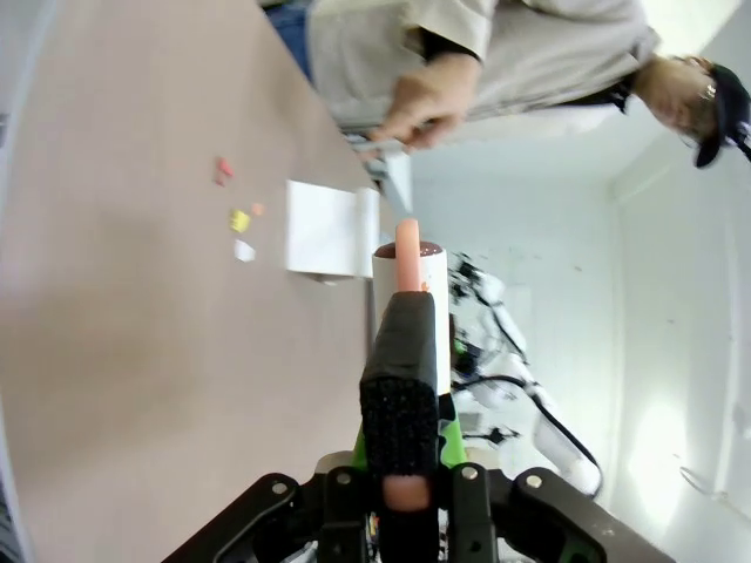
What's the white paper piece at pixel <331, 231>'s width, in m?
0.107 m
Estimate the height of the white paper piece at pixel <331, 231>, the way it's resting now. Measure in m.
0.085 m
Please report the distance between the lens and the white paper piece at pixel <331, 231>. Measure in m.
0.492 m
